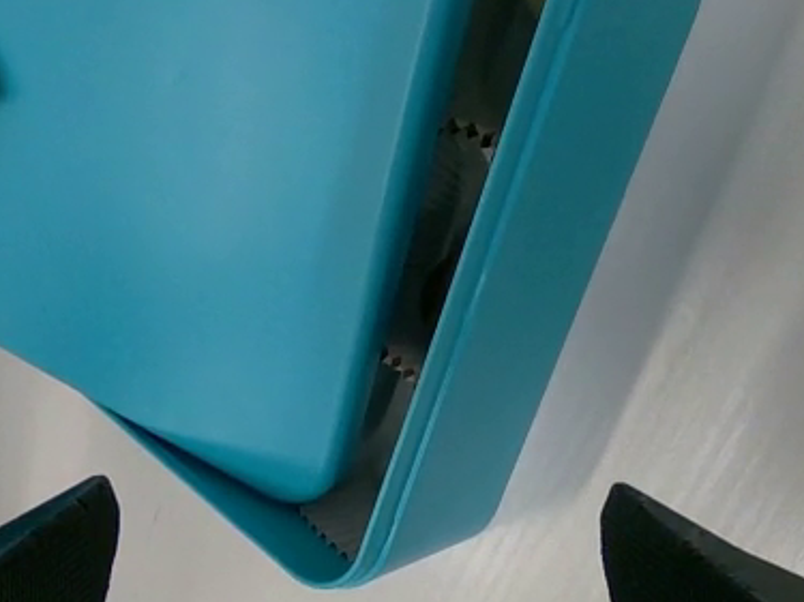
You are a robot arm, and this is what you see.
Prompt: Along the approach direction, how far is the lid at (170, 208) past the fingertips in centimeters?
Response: 9.3 centimetres

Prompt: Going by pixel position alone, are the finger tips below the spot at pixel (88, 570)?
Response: no

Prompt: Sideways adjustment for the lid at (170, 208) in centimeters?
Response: 4.9 centimetres left

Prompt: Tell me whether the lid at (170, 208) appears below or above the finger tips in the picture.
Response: above

